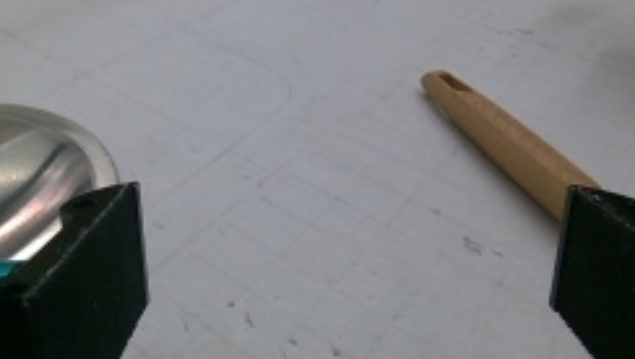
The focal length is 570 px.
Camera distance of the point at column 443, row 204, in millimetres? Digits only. 237
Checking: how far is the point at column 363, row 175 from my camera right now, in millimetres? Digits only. 246
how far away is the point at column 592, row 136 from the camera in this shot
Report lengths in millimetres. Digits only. 286
